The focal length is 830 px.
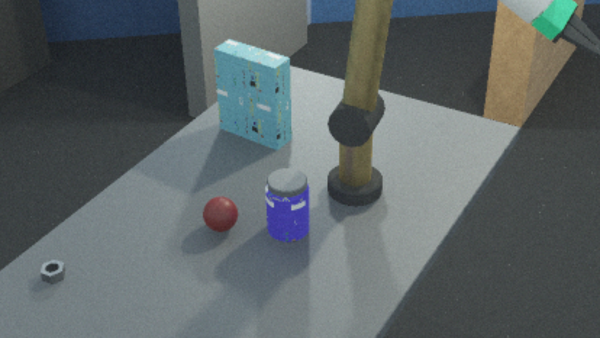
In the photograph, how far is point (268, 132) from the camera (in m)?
1.780

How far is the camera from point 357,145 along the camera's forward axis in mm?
1552

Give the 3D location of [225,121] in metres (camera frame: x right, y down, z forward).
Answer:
(-0.167, -0.108, 1.845)

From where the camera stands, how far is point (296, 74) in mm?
2066

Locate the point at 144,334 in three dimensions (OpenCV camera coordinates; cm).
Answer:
(-25.7, 27.2, 136.3)

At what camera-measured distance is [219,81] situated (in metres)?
1.791

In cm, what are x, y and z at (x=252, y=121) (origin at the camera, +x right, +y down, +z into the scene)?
(-10.2, -10.5, 179.1)

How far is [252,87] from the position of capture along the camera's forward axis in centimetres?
173.9

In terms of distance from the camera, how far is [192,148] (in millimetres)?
1804

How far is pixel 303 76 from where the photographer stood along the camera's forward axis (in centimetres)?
205.9

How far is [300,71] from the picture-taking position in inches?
81.80

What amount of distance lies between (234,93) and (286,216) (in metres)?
0.391

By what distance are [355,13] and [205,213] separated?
1.515ft

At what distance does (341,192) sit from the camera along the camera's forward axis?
1.619 metres
